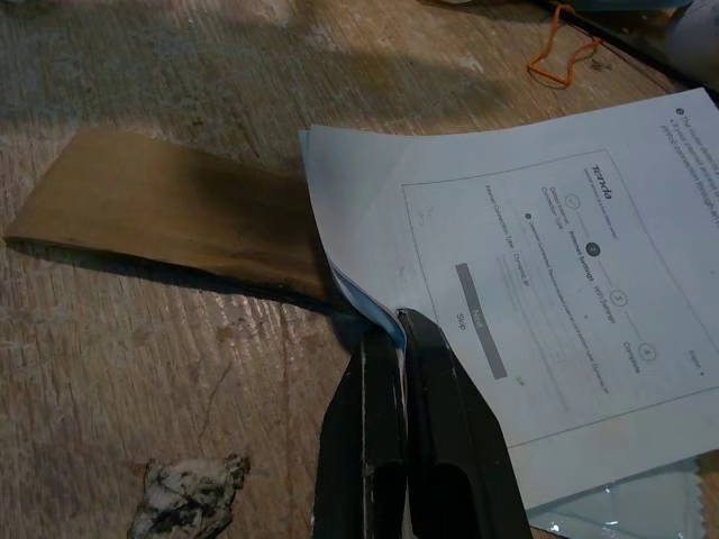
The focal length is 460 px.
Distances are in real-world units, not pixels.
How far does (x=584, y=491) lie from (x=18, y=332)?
0.425 ft

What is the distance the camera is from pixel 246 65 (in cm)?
16.4

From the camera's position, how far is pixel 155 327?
4.24 inches

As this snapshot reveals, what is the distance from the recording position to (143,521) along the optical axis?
86 millimetres

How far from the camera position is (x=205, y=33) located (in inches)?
6.65

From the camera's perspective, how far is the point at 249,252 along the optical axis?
0.380 ft

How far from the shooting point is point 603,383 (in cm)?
10.9

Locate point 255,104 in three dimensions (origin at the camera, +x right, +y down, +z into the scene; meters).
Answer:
(-0.035, -0.054, 0.153)

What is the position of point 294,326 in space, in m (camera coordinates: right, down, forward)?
(-0.016, 0.015, 0.113)

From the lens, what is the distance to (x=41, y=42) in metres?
0.152

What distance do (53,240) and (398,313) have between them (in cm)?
8.5

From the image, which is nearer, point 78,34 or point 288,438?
point 288,438

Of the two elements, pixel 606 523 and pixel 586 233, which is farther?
pixel 586 233

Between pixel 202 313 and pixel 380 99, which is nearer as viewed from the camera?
pixel 202 313

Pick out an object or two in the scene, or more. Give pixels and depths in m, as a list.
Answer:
- small crumpled grey scrap [185,494]: 0.090 m

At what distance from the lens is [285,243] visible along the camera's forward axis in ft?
0.392

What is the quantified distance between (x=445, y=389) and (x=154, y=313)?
72 millimetres

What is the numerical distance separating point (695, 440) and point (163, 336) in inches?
4.99
